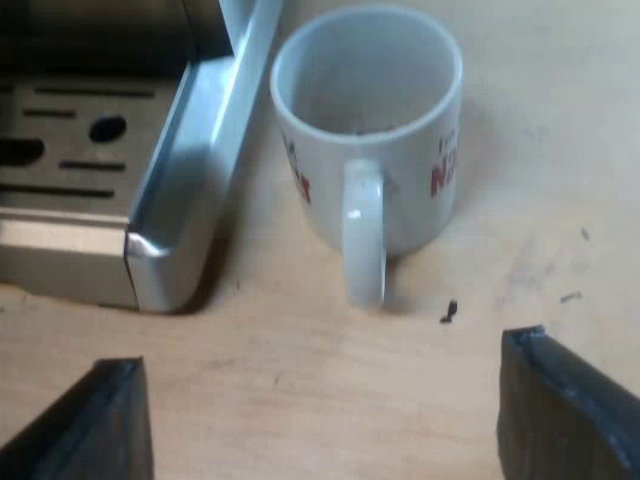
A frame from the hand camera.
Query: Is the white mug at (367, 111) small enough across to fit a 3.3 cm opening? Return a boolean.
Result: False
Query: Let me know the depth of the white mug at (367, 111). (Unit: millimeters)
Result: About 375 mm
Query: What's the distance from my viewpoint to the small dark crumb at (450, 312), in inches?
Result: About 13.8 in
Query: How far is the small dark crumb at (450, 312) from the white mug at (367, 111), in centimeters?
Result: About 11.0 cm
